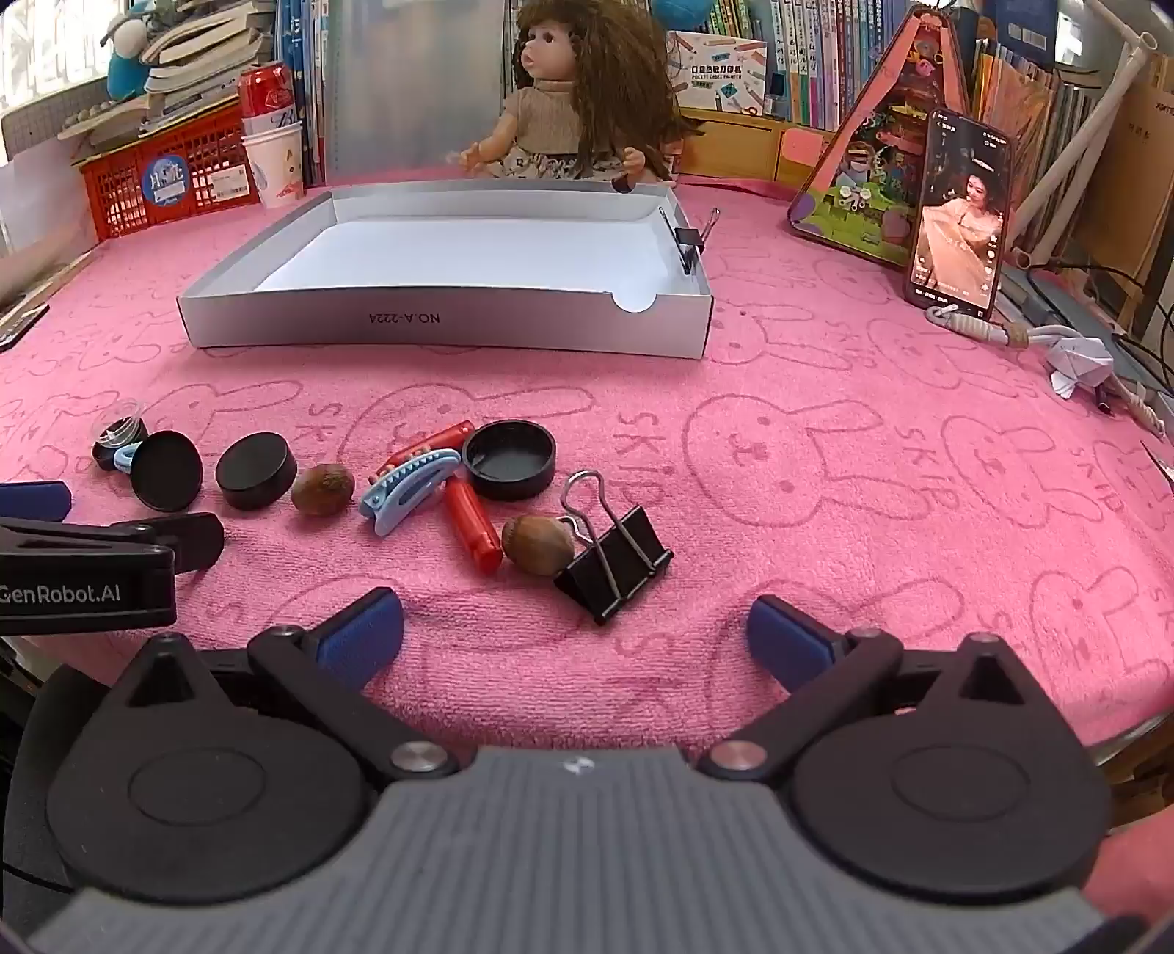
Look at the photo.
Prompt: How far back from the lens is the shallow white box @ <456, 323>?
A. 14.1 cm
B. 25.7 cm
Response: B

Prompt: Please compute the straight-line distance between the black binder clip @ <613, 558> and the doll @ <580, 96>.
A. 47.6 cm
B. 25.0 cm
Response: A

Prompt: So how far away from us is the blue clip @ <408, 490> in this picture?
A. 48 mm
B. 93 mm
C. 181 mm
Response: C

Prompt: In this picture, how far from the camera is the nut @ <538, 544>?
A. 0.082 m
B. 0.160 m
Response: B

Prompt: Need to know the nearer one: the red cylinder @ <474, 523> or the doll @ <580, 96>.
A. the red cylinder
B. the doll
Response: A

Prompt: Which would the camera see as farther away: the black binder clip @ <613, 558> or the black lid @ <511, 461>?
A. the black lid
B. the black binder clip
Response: A

